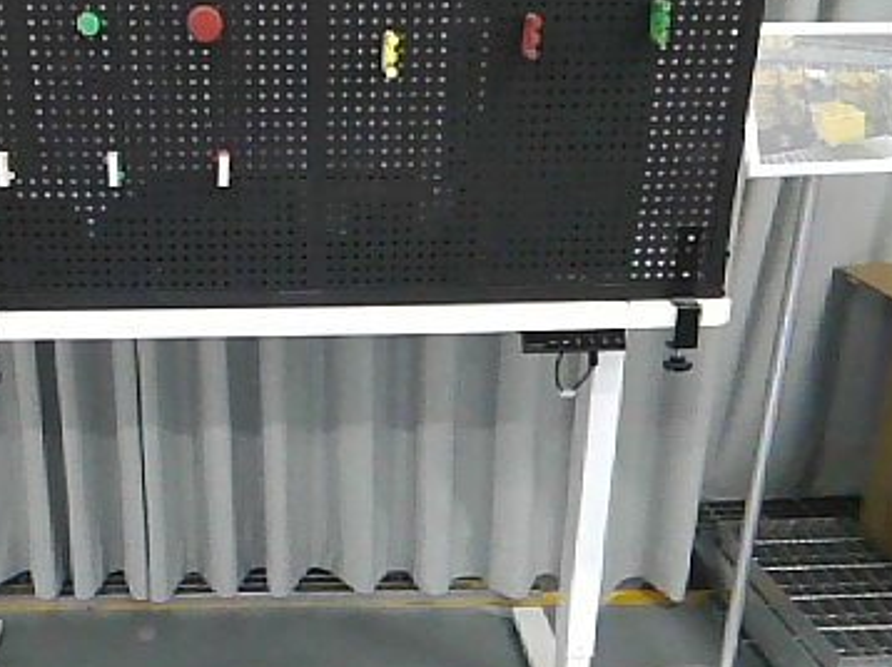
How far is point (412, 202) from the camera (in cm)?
145.2
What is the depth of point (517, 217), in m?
1.441
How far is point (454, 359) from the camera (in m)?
2.252
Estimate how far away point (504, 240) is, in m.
1.468
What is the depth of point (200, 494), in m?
2.415
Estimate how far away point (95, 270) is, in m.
1.468
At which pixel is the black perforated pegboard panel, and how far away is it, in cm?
(130, 103), 138.2 cm
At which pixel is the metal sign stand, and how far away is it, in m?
(825, 98), 1.672 m
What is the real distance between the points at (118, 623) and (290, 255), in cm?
112.1
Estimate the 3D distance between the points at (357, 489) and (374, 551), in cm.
15.3
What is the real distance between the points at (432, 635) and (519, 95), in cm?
124.5
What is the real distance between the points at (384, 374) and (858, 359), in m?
0.994
